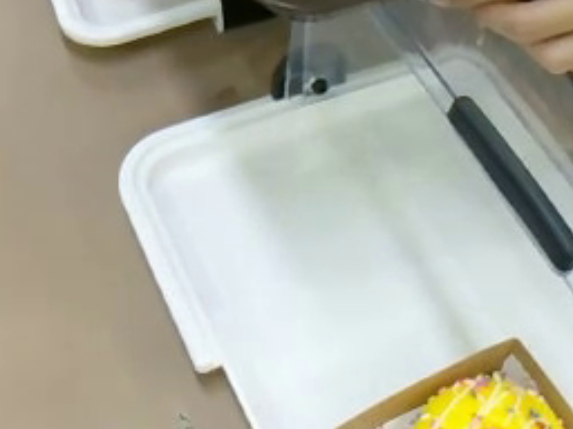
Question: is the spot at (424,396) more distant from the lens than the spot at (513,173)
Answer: yes

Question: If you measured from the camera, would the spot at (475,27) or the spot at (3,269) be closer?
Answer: the spot at (475,27)

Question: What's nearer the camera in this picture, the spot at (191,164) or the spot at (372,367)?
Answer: the spot at (372,367)

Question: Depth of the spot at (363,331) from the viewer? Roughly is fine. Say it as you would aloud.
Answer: five hundred millimetres

